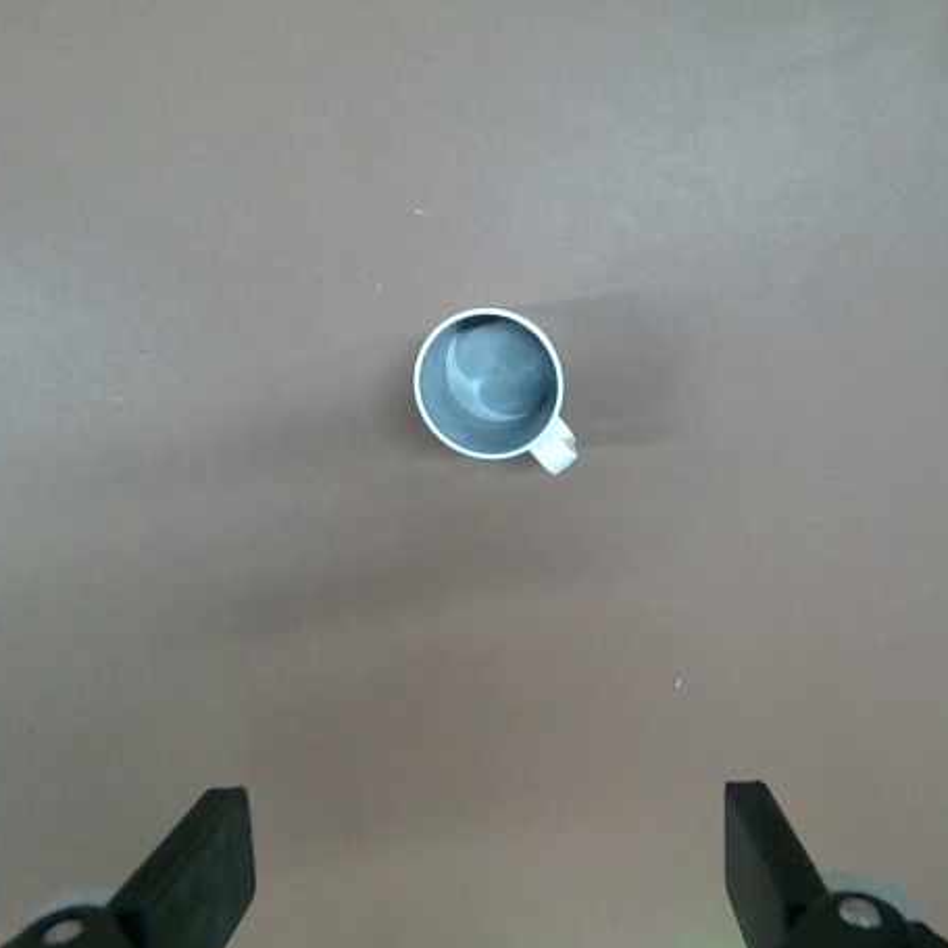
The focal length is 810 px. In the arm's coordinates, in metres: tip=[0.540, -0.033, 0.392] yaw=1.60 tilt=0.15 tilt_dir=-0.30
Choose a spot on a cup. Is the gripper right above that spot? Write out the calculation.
Cup: pixel (486, 369)
Where the gripper would land: (547, 464)
Offset right in the image: about -0.044 m
Offset up in the image: about 0.049 m
Image right, in the arm's axes = (cos(yaw), sin(yaw)) = (cos(1.60), sin(1.60)) = (-0.029, 1.000)
Image up, in the arm's axes = (-sin(yaw), cos(yaw)) = (-1.000, -0.029)
Move = offset right * image right + offset up * image up = -0.044 * (-0.029, 1.000) + 0.049 * (-1.000, -0.029) = (-0.048, -0.045) m
New position = tip + move = (0.540, -0.033) + (-0.048, -0.045) = (0.492, -0.078) m
Length of the move = sqrt((-0.048)^2 + (-0.045)^2) = 0.066 m
Lined up (within 0.02 m)? 0.066 >= 0.02, so no
